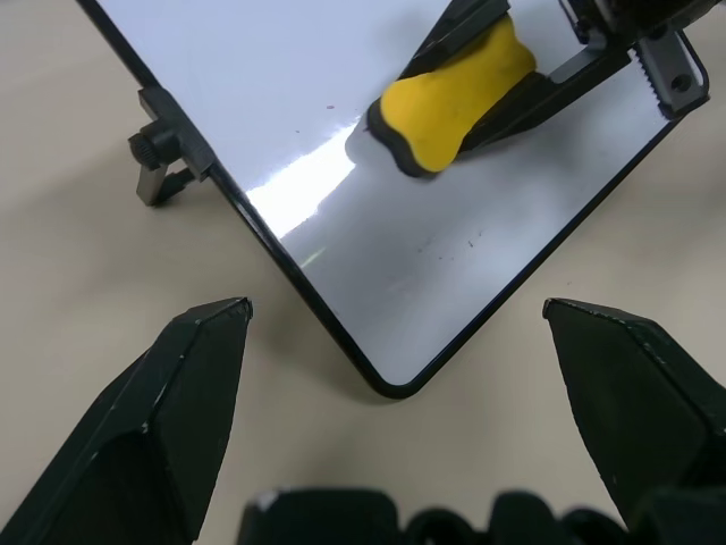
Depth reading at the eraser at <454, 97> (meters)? The eraser at <454, 97> sits about 0.166 m away.
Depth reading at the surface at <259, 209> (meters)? The surface at <259, 209> sits about 0.152 m away.
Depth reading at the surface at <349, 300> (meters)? The surface at <349, 300> sits about 0.160 m away.
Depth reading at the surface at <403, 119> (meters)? The surface at <403, 119> sits about 0.161 m away.
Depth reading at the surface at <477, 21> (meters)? The surface at <477, 21> sits about 0.156 m away.
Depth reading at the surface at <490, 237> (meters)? The surface at <490, 237> sits about 0.188 m away.
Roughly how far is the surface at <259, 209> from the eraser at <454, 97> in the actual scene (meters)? Approximately 0.083 m.
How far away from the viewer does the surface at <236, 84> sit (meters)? Somewhere near 0.155 m.
